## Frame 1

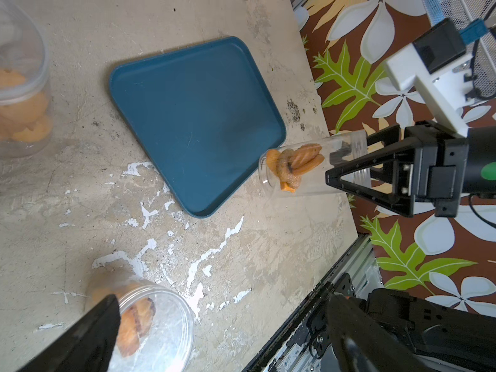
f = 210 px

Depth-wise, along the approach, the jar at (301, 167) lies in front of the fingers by 18 centimetres.
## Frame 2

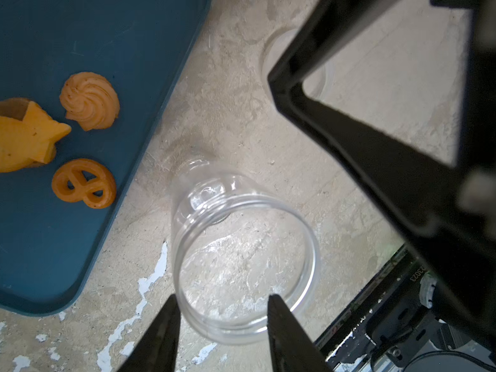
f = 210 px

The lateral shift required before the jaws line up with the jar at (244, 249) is 2 centimetres right.
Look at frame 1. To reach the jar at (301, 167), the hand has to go right.
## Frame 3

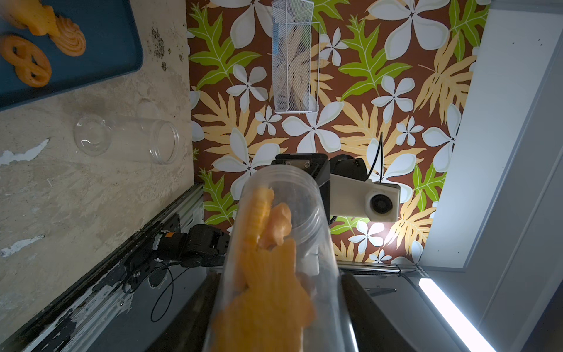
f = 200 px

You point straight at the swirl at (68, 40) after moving 27 centimetres left and 12 centimetres up.
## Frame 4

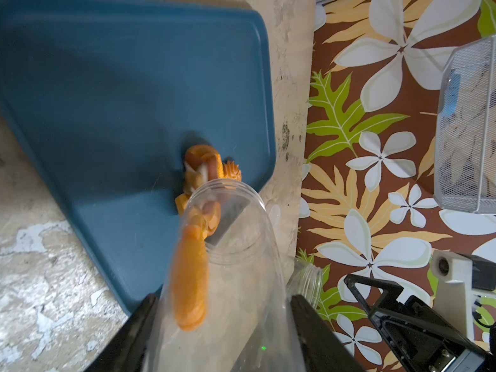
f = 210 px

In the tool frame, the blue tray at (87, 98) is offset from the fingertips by 9 centimetres left, 7 centimetres up and 8 centimetres forward.
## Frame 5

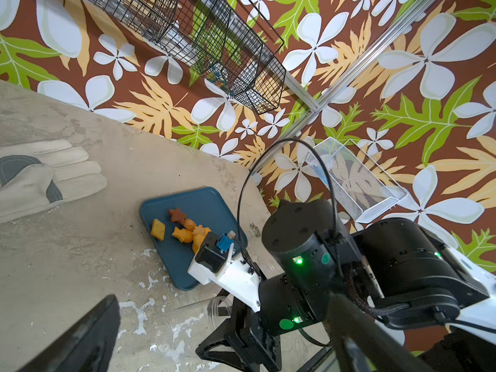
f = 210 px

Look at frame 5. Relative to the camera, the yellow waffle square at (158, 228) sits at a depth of 48 centimetres.
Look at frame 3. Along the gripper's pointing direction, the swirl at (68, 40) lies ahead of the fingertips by 23 centimetres.
